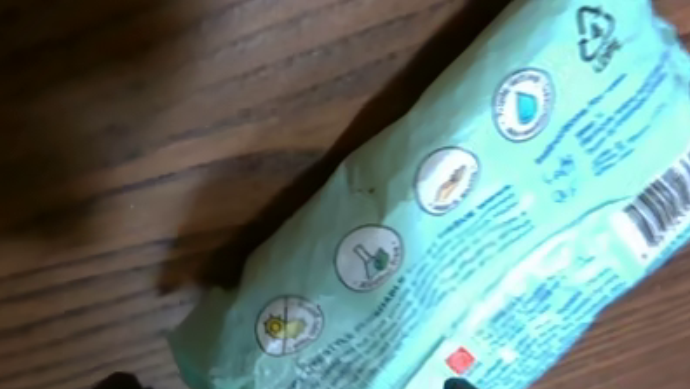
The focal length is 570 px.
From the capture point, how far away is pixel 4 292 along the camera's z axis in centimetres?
10.8

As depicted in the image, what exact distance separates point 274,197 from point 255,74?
0.027 metres

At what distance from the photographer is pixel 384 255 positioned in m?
0.107

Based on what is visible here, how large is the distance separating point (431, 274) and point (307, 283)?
24 mm

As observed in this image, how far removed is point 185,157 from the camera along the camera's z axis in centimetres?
11.0

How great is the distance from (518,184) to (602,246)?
2.7 cm

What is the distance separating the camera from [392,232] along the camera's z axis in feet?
0.349

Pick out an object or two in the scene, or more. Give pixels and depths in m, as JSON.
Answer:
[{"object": "soft mint-green plastic wipes pack", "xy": [481, 239], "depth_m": 0.112}]

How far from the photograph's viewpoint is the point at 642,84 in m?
0.113

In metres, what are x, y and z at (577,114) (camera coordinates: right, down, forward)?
(0.043, -0.015, 0.111)

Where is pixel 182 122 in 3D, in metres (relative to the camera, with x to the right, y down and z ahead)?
(-0.031, -0.014, 0.107)

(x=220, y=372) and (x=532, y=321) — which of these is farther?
(x=532, y=321)

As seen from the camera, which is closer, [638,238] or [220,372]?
[220,372]

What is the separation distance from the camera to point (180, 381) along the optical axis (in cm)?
13.1

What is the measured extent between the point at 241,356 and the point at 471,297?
47mm

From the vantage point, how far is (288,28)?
0.107 metres

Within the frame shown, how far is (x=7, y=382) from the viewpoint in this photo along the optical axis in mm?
116
